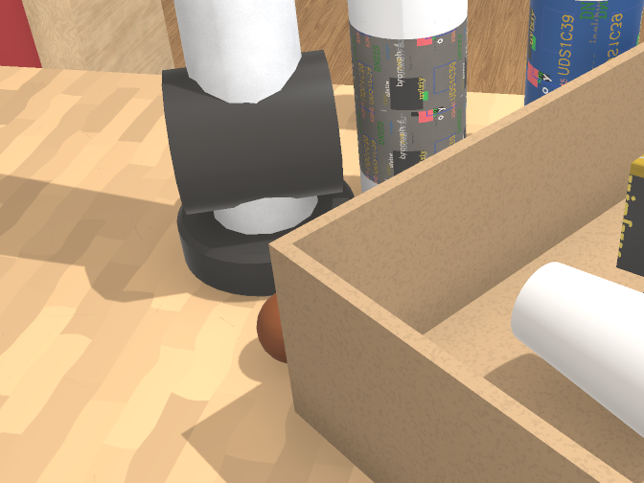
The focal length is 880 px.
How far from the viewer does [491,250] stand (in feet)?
1.796

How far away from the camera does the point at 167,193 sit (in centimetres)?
69.8

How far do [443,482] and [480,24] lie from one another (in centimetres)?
256.7

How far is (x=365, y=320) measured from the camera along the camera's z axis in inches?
15.22

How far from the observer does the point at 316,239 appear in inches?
17.30

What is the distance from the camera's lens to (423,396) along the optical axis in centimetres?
37.6

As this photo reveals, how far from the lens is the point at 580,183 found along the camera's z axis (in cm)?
58.2

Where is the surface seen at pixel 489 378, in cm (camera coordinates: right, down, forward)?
(9.6, 7.9, 50.5)

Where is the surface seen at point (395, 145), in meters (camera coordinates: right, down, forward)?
(0.049, -0.064, 0.582)

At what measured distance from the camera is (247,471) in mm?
472

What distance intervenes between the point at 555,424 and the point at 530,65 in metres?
0.267

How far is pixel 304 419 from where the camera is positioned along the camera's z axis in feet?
1.629

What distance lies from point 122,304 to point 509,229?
0.850ft

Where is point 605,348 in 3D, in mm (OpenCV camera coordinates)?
(135, 51, 416)

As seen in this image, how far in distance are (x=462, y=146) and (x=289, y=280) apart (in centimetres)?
13.1

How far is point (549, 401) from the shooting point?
0.487 m
